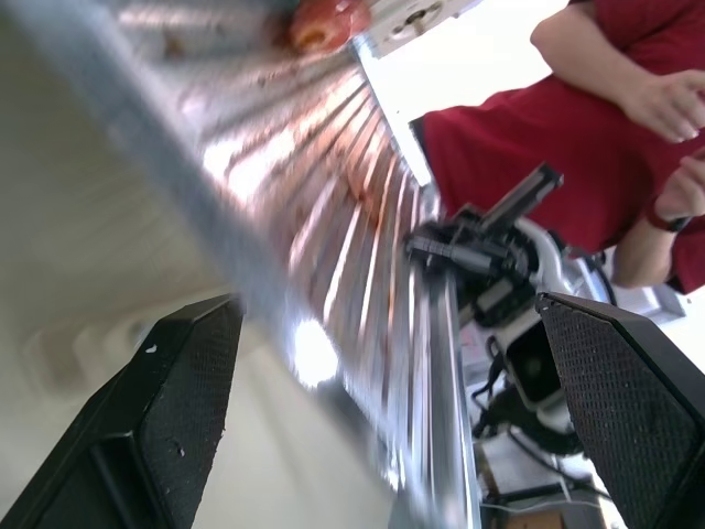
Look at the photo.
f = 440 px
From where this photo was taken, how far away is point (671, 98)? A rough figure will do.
Estimated at 24 in.
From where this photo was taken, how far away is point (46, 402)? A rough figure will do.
Estimated at 5 in.
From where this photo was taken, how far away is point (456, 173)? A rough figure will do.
Estimated at 32 in.
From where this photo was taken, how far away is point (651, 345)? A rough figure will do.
Estimated at 3 in.
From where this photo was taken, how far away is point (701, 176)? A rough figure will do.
Estimated at 24 in.
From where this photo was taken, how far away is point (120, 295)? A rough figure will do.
Estimated at 7 in.
